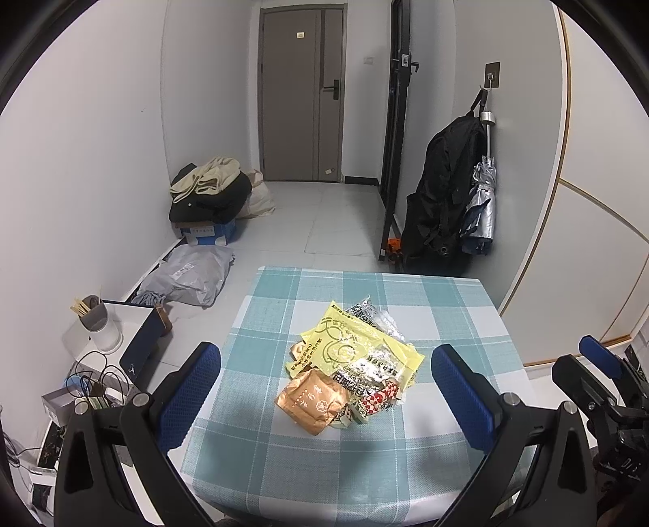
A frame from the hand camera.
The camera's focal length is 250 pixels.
<question>In this image, which is closer: pixel x=287, y=144 or pixel x=291, y=240?</question>
<answer>pixel x=291, y=240</answer>
<question>Along the optical axis, what's the offset from pixel x=143, y=232 to pixel x=314, y=181, in metres?</question>
<answer>1.46 metres</answer>
<question>Which one is closer up, pixel x=341, y=324 or pixel x=325, y=255?</question>
<answer>pixel x=341, y=324</answer>
<question>What's the camera depth reading for pixel x=389, y=253, in metres?</question>
<answer>1.18 metres</answer>
